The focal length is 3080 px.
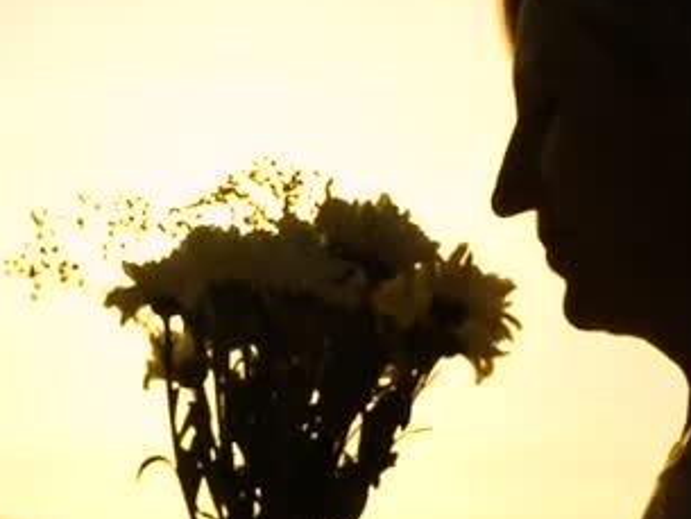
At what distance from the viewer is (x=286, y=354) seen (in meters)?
5.21

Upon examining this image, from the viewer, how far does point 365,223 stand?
5.31 metres

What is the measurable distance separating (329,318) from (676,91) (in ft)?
2.75

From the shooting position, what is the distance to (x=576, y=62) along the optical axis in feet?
15.7

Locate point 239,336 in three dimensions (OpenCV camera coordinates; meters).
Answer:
(-0.18, 0.13, 5.22)

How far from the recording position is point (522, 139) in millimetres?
4906

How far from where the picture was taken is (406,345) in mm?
5246

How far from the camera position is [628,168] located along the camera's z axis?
15.4 ft

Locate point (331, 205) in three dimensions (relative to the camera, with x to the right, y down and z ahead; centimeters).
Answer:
(-2, -9, 535)

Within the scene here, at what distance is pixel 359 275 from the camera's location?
5244 mm

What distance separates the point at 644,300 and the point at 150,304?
990 mm

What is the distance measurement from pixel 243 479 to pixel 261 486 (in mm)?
33

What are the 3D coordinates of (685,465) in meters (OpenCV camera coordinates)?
(0.53, 0.32, 4.83)

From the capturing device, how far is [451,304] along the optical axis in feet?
17.3

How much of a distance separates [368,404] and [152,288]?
16.5 inches

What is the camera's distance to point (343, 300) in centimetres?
521

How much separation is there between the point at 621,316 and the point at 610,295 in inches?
1.7

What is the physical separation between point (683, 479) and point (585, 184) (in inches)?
19.2
